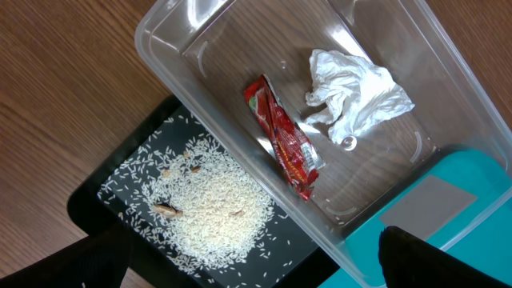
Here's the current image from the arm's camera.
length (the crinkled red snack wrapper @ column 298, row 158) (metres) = 0.13
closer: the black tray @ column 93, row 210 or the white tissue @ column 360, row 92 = white tissue
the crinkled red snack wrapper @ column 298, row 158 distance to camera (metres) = 0.29
